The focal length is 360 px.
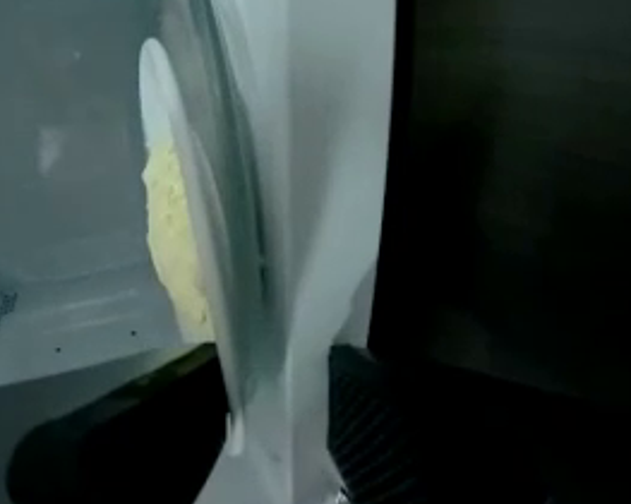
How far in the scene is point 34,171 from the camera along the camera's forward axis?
264mm

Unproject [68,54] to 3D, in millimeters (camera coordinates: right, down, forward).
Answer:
(-196, -150, 220)

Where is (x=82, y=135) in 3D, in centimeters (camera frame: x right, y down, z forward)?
(-20.1, -9.4, 26.5)

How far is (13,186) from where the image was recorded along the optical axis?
263 mm

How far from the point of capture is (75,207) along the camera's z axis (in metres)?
0.300

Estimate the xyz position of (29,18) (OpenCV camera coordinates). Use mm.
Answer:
(-218, -170, 190)

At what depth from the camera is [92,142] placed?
27.2 cm

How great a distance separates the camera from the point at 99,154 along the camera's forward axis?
281 mm

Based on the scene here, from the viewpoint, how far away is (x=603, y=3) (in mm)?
82

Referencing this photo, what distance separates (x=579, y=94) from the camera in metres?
0.101

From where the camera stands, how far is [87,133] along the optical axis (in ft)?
0.871

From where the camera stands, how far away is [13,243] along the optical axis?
29.3cm
